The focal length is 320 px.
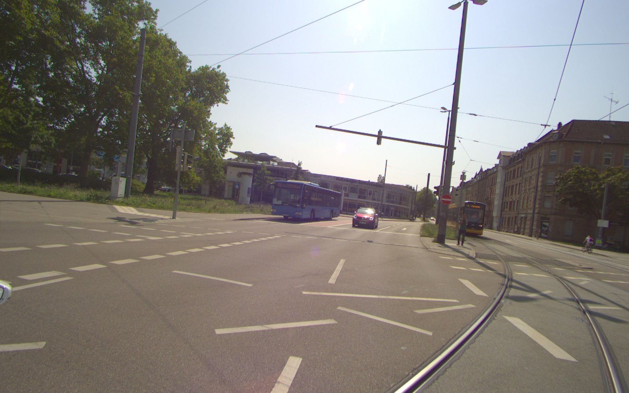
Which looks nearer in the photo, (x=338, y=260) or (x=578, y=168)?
(x=338, y=260)

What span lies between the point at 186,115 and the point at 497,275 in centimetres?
3456

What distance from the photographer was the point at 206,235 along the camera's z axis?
10911 millimetres

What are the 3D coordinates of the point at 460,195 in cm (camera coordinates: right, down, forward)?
(1071, -73, 2388)

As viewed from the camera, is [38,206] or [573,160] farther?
[573,160]

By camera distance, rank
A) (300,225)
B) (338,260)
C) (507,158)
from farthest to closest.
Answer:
(507,158), (300,225), (338,260)

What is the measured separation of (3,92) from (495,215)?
290ft

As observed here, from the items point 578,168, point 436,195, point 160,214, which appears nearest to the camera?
point 160,214

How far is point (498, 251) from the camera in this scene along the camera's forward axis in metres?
18.3

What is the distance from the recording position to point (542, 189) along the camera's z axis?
174 ft

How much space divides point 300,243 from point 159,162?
36799 millimetres

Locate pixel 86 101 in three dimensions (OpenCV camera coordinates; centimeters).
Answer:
(-2265, -986, 3190)

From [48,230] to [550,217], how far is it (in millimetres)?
61991

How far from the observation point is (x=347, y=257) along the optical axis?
940 cm

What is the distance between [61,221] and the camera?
33.7 feet

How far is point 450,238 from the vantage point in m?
22.6

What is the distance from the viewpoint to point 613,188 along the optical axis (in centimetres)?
3940

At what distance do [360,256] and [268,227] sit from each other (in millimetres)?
8488

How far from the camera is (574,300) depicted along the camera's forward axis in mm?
7491

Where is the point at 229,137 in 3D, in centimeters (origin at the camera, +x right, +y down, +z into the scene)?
(-1147, -869, 4265)

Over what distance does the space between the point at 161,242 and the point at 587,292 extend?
11.4 metres

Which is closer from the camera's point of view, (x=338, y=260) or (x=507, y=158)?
(x=338, y=260)

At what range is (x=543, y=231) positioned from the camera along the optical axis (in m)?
52.7
